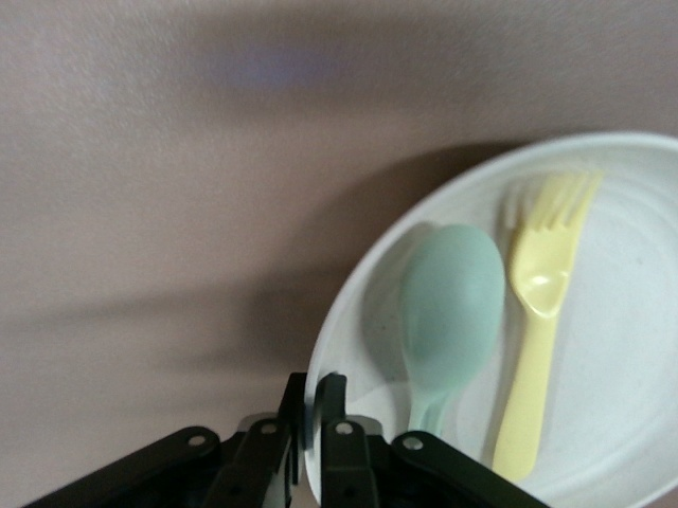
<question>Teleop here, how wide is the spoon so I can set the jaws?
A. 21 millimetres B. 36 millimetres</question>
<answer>B</answer>
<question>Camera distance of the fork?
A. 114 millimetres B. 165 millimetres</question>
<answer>B</answer>
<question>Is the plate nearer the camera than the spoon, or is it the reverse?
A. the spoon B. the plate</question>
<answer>A</answer>
